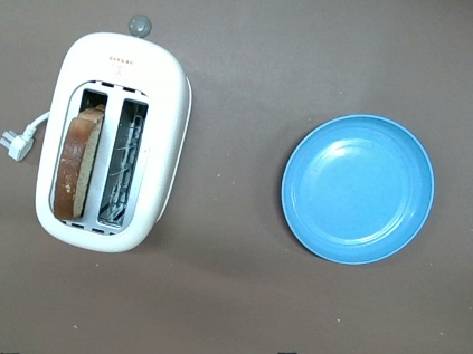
For the slice seen at <76, 163> to reach the location of the blue plate seen at <357, 185>, what distances along the camera's left/right, up/down and forward/back are needed? Answer: Right: 32.8 centimeters, down: 1.3 centimeters, forward: 20.0 centimeters
Compared with 30 centimeters, is the blue plate seen at <357, 185> wider? Yes or no? Answer: No
